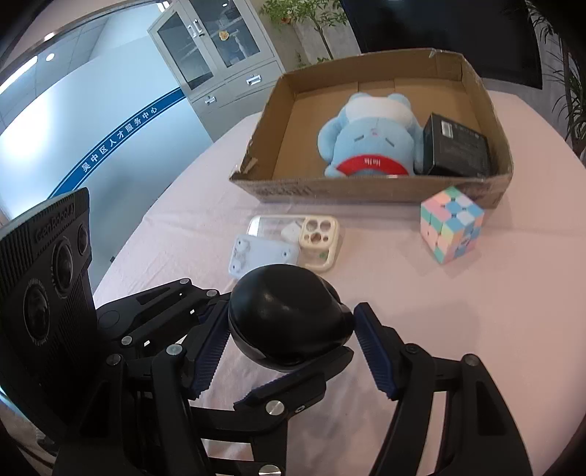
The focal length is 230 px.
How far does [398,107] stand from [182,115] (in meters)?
1.506

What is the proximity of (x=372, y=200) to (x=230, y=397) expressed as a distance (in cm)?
29.4

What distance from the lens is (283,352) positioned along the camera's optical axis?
0.081m

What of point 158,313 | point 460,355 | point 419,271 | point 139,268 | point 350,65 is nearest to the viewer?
point 158,313

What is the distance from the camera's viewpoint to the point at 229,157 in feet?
2.092

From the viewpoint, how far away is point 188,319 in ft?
0.357

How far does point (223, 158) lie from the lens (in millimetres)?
657

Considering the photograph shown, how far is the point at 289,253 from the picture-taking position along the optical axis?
24.3 cm

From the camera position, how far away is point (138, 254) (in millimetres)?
489

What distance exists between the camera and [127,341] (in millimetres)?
80

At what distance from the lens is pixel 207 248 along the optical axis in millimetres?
374

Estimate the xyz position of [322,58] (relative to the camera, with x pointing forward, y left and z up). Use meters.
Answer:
(1.004, -0.180, 1.097)

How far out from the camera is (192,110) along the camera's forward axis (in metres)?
1.288

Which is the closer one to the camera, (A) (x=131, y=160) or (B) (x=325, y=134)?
(B) (x=325, y=134)

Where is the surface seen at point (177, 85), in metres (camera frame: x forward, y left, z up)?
(1.124, 0.789, 1.076)

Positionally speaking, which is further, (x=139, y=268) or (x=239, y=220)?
(x=139, y=268)

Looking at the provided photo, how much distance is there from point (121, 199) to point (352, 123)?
137.3cm

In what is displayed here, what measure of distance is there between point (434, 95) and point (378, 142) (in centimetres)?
24.5

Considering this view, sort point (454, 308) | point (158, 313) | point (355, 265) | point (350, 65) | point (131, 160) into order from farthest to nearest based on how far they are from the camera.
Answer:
point (131, 160), point (350, 65), point (355, 265), point (454, 308), point (158, 313)

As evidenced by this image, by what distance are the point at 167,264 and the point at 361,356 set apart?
38.4 centimetres

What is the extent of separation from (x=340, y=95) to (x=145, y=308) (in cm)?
49.3

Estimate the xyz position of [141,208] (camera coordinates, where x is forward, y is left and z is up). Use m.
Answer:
(1.209, 0.973, 0.209)
